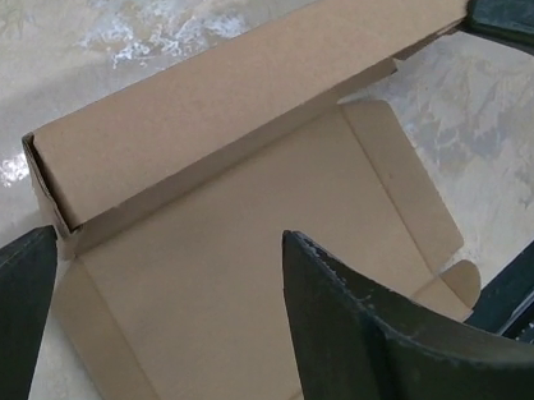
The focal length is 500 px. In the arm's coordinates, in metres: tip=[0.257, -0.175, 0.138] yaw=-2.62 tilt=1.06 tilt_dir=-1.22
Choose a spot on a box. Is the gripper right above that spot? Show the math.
Box: pixel (179, 372)
Going straight down, the gripper lands at: (107, 245)
Error right in the picture ≈ 0.041 m
Error up in the picture ≈ -0.066 m
Picture right, in the arm's axes = (cos(yaw), sin(yaw)) = (cos(-2.62), sin(-2.62)) = (-0.867, -0.498)
Picture up, in the arm's axes = (-sin(yaw), cos(yaw)) = (0.498, -0.867)
Move = error right · picture right + error up · picture up = 0.041 · (-0.867, -0.498) + (-0.066) · (0.498, -0.867) = (-0.068, 0.037) m
New position = tip + move = (0.257, -0.175) + (-0.068, 0.037) = (0.189, -0.138) m
Distance to move = √((-0.068)² + 0.037²) = 0.077 m
Lined up (within 0.02 m)? 0.077 ≥ 0.02, so no
